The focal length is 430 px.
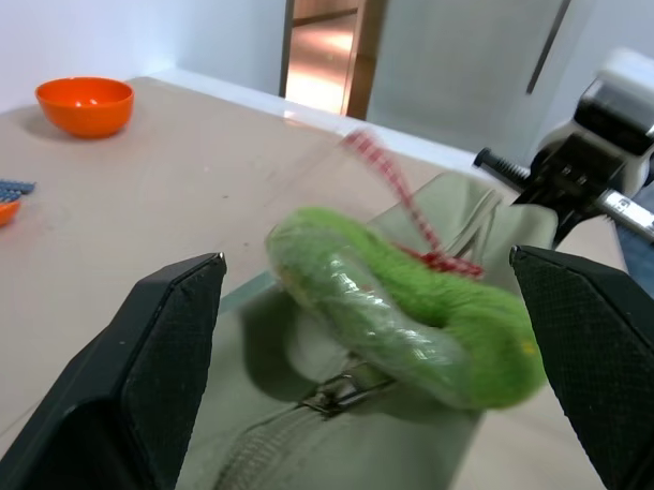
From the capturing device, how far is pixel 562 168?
9.62 inches

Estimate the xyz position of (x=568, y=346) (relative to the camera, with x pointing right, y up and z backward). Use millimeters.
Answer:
(47, -20, -80)

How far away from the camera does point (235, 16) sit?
3.102 feet

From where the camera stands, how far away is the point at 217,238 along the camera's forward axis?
40.1 cm

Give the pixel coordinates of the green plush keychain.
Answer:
(417, 307)

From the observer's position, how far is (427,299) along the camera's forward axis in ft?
0.439

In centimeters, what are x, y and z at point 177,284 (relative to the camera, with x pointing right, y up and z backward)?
(-2.8, -0.7, -7.8)

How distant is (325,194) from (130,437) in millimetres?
452

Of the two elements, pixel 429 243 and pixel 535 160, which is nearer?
pixel 429 243

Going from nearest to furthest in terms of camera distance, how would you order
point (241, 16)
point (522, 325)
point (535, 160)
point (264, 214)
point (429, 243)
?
point (522, 325), point (429, 243), point (535, 160), point (264, 214), point (241, 16)

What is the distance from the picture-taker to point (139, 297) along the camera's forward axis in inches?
2.96

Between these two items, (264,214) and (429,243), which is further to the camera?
(264,214)

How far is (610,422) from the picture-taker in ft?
0.222

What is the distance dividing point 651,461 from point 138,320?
82 mm

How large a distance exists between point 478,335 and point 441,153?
0.606 m

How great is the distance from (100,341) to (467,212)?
0.174 meters

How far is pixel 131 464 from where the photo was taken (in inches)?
2.45

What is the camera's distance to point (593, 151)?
0.230 metres
